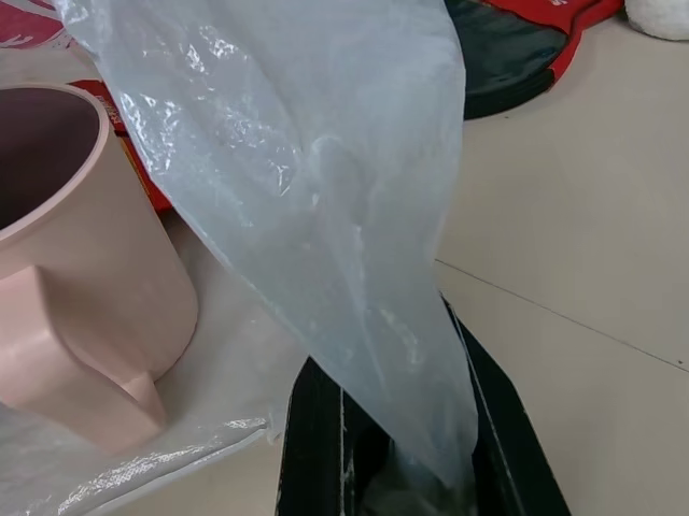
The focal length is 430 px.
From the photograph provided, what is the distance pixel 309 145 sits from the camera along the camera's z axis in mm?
69

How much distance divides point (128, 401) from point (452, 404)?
0.10 metres

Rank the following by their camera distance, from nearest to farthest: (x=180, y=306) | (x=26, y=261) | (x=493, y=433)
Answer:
(x=493, y=433) → (x=26, y=261) → (x=180, y=306)

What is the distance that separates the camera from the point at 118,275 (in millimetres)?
130

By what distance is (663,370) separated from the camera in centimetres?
17.0

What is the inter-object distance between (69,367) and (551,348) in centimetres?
17.4

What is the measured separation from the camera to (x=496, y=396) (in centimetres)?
6.4

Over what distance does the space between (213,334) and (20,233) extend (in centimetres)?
8.4

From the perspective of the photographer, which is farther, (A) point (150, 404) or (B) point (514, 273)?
(B) point (514, 273)

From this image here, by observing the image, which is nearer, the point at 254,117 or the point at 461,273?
the point at 254,117

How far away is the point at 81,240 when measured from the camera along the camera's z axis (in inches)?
4.64

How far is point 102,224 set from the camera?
0.12m

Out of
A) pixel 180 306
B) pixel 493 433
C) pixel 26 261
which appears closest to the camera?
pixel 493 433

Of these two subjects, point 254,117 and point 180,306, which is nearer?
point 254,117

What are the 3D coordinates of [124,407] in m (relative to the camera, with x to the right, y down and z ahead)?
(-0.062, 0.043, 0.121)

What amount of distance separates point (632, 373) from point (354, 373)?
0.530ft

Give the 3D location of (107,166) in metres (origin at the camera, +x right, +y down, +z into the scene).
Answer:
(-0.064, -0.026, 0.117)

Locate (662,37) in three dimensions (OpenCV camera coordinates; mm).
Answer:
(244, -167, 317)

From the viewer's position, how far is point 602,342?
18.0cm

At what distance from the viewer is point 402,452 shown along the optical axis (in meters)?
0.06

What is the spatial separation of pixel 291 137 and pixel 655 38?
0.39 meters

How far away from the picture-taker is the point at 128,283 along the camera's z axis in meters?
0.13
